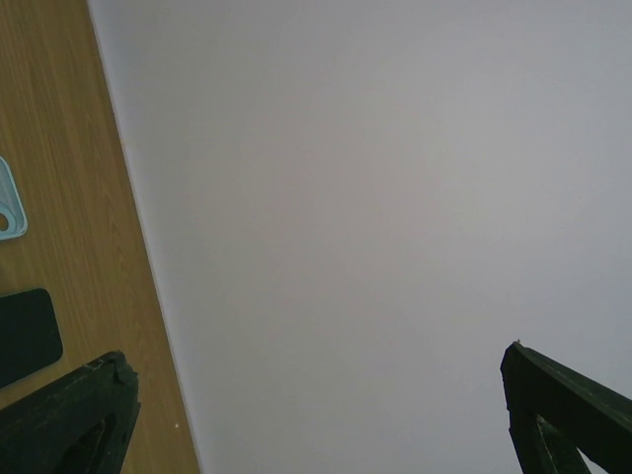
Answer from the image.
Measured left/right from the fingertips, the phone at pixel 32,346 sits 24.8 centimeters left.
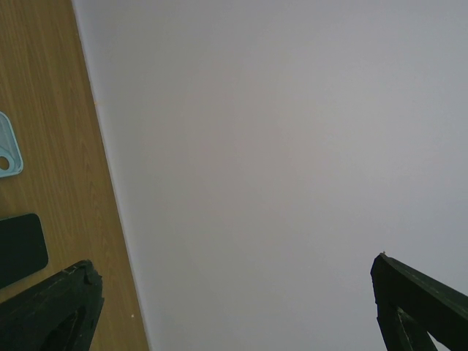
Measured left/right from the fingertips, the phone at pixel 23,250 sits 24.4 centimeters left.
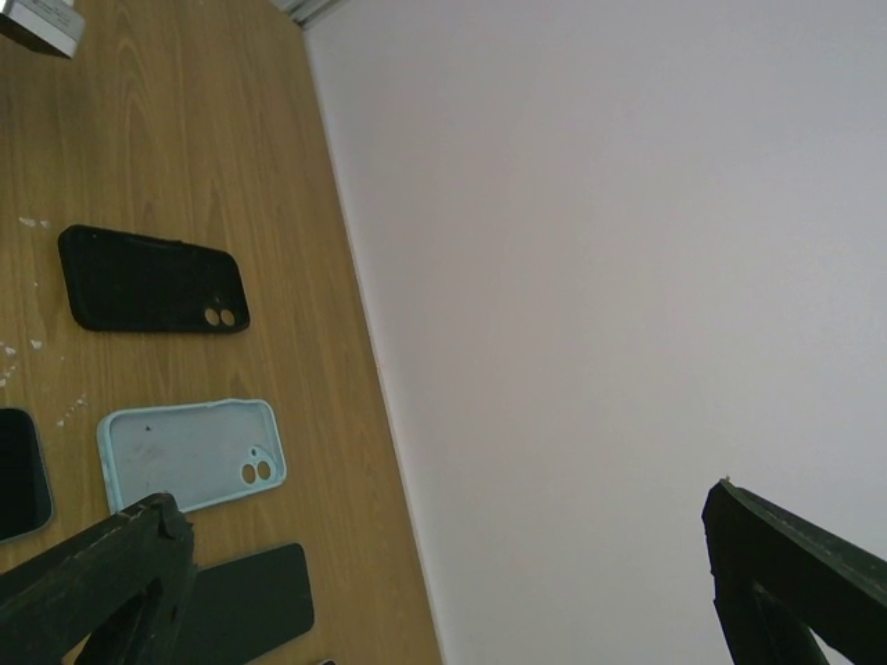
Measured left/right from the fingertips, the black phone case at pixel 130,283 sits 23.3 centimeters left.
